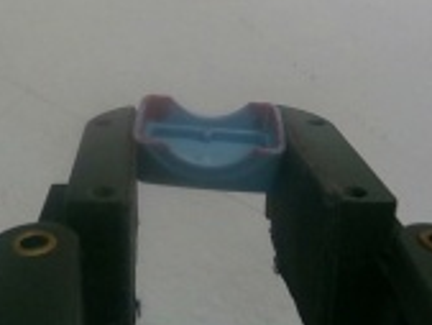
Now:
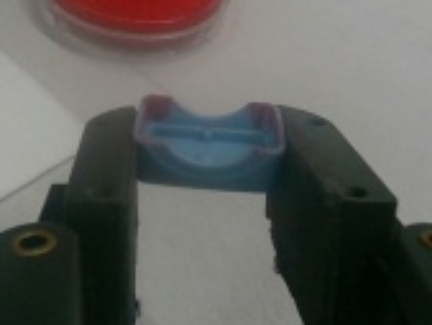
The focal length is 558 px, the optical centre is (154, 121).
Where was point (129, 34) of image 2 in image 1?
out of view
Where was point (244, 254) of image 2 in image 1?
out of view
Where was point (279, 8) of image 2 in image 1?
out of view
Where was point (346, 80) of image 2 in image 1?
out of view
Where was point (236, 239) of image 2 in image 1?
out of view
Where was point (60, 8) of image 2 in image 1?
out of view
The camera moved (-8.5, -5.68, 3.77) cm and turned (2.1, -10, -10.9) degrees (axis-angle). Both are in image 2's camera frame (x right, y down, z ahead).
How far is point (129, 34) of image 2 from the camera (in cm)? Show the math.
Same point in image 1: out of view, so can't triangulate
Depth by eye ≈ 20.3 cm
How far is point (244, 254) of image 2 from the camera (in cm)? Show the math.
Same point in image 1: out of view, so can't triangulate
Depth by eye ≈ 16.0 cm
